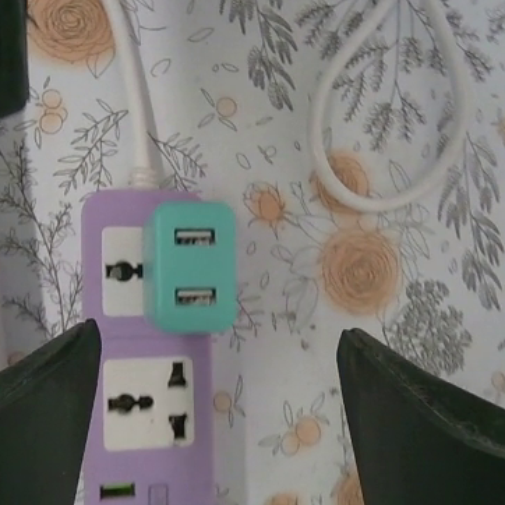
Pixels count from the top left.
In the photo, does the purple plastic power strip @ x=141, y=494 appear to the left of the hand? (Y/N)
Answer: Y
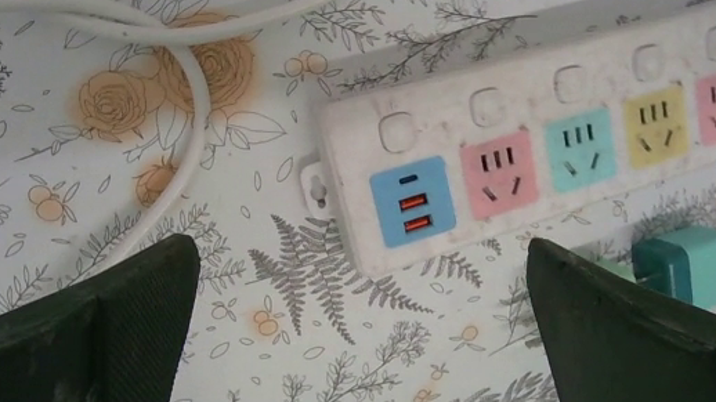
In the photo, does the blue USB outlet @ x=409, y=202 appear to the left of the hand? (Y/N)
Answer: N
